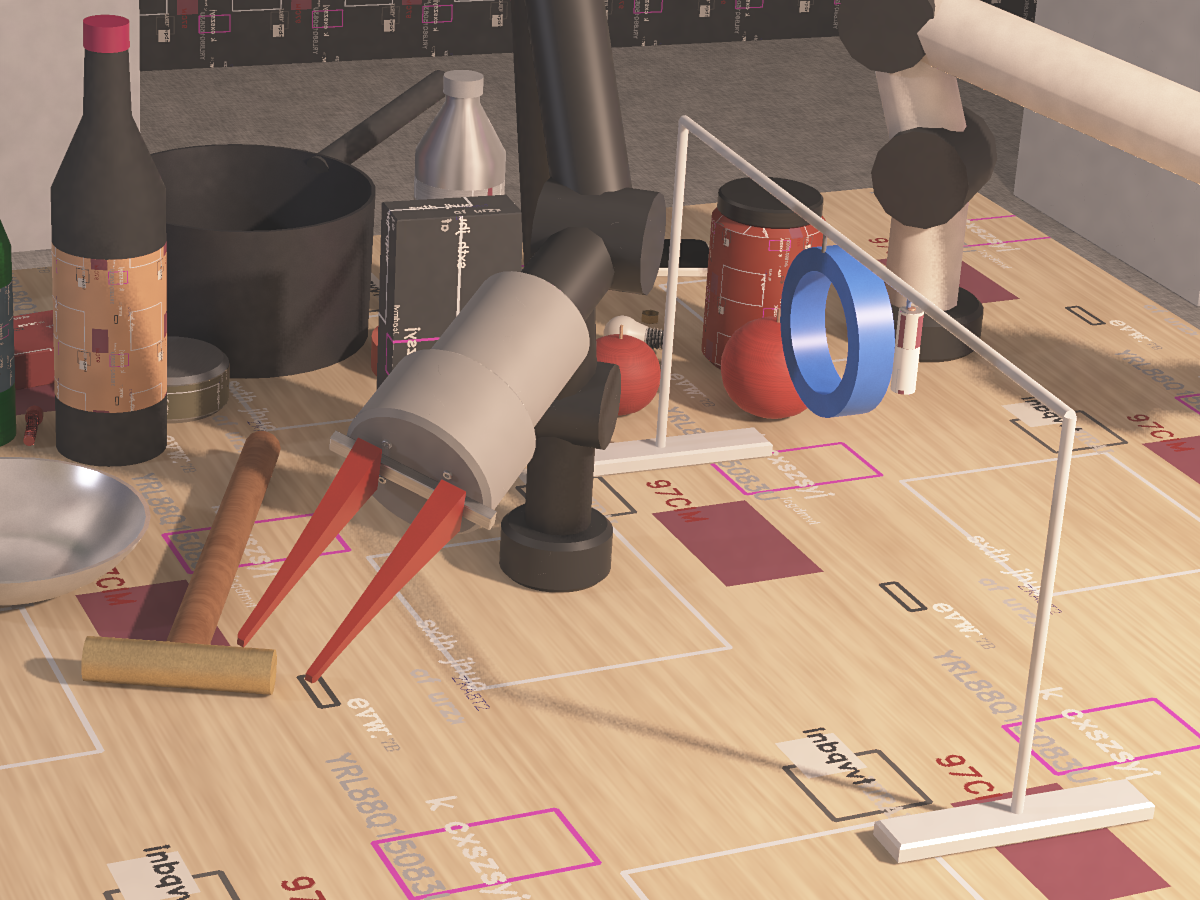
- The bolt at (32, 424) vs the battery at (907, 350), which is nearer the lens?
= battery
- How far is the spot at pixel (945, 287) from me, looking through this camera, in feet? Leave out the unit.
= 7.3
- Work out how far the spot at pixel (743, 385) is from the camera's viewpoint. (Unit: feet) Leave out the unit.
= 6.8
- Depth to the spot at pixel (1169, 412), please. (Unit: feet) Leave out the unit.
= 7.1
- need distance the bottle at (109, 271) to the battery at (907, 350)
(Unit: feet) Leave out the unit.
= 1.8
